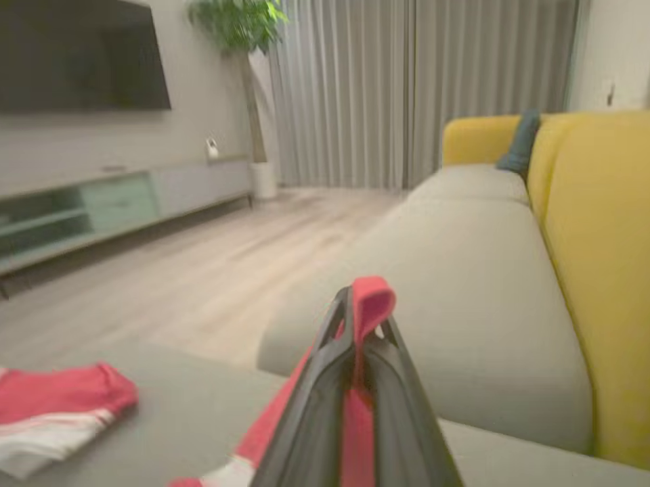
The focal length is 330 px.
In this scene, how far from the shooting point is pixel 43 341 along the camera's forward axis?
4.356ft

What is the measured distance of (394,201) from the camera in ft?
9.920

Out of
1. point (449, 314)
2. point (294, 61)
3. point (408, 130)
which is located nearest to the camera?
point (449, 314)

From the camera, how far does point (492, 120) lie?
2339 millimetres

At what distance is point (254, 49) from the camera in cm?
325.7

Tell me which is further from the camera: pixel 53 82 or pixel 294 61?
pixel 294 61

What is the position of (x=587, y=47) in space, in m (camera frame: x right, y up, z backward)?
(1.812, 1.372, -2.202)

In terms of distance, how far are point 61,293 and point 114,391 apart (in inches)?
68.48

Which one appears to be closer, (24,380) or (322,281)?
(24,380)

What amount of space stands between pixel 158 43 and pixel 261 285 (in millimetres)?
2200

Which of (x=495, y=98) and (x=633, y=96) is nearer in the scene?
(x=633, y=96)

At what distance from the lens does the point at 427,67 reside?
321.4 centimetres

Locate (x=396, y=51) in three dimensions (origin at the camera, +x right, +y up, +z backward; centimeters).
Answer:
(69.0, 184.1, -328.8)

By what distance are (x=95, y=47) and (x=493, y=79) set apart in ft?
10.072

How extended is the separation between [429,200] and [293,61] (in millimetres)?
3082

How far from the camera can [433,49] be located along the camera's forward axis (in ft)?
10.341

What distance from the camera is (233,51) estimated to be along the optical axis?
132.24 inches

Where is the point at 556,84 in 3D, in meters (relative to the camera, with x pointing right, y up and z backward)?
(1.991, 1.379, -2.769)

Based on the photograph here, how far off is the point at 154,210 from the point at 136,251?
311 millimetres

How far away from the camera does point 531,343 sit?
0.481 metres

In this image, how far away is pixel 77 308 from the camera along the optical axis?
156.6cm

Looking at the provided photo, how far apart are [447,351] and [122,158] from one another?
2.754 metres

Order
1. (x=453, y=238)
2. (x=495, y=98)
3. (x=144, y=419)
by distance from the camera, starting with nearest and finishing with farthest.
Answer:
1. (x=144, y=419)
2. (x=453, y=238)
3. (x=495, y=98)
